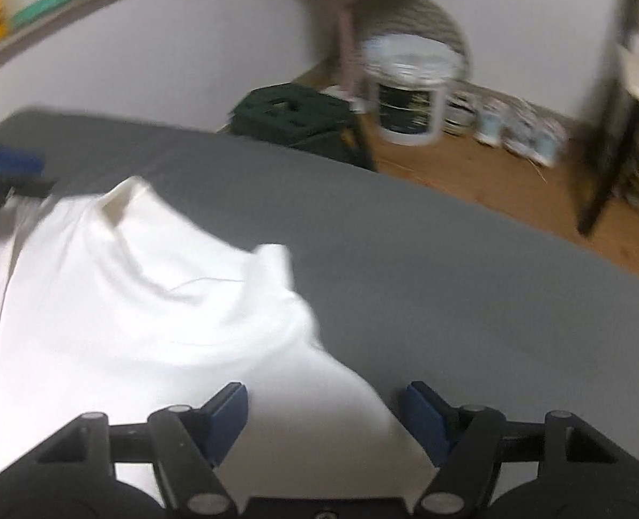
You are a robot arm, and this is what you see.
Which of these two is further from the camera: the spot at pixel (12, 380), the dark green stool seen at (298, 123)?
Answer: dark green stool seen at (298, 123)
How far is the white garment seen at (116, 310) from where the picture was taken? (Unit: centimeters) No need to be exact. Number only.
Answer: 20
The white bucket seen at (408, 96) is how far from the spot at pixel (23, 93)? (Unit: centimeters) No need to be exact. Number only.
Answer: 90
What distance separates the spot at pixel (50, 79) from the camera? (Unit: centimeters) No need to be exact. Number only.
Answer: 61
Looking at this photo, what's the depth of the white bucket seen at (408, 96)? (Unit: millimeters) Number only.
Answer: 957
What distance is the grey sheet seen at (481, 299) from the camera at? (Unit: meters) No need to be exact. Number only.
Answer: 0.19
